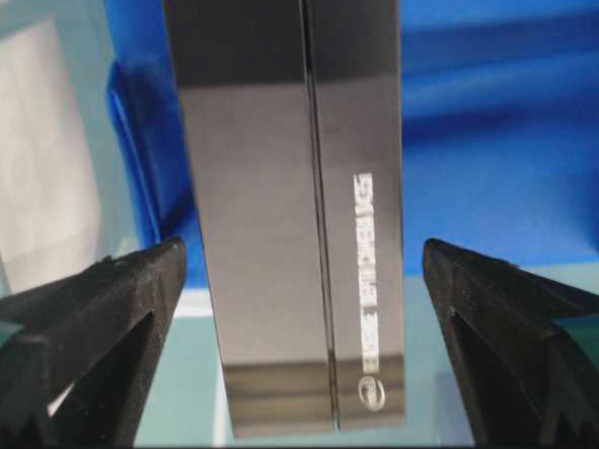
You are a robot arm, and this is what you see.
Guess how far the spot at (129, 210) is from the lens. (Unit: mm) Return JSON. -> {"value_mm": 243}
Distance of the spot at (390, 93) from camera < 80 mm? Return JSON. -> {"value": false}
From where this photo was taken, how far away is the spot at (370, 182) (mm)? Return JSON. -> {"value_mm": 161}
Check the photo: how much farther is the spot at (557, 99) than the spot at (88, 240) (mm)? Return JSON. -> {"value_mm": 40}
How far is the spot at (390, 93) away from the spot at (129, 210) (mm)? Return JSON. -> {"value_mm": 127}
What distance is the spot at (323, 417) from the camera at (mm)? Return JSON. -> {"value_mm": 193}
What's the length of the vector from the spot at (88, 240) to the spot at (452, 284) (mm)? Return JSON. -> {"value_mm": 120}
